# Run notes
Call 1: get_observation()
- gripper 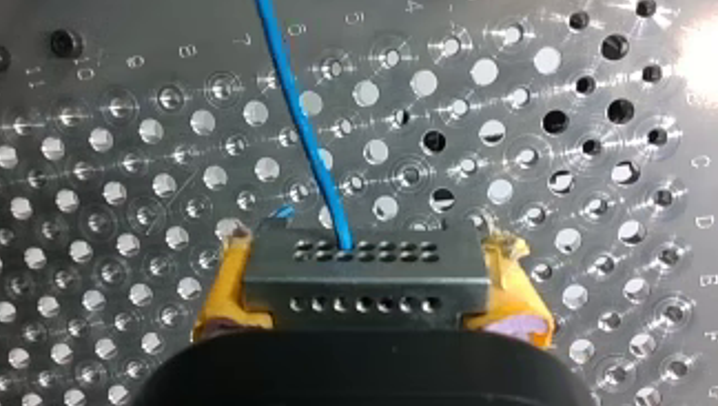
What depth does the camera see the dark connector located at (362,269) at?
0.116 m.
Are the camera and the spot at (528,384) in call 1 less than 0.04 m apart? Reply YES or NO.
NO.
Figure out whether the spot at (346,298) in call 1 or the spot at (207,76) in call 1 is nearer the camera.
The spot at (346,298) in call 1.
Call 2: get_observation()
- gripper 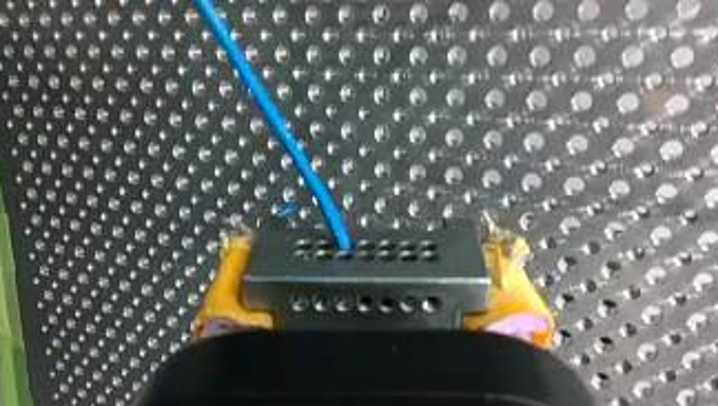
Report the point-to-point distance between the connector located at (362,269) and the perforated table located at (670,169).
0.232 m.
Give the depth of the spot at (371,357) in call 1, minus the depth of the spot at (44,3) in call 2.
-0.354 m.
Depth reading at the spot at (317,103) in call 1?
0.231 m.
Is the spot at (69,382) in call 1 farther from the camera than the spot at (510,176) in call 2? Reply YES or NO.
NO.
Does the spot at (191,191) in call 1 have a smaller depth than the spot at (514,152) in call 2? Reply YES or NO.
YES.
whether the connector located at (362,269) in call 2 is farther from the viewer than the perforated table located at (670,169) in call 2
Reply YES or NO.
NO.
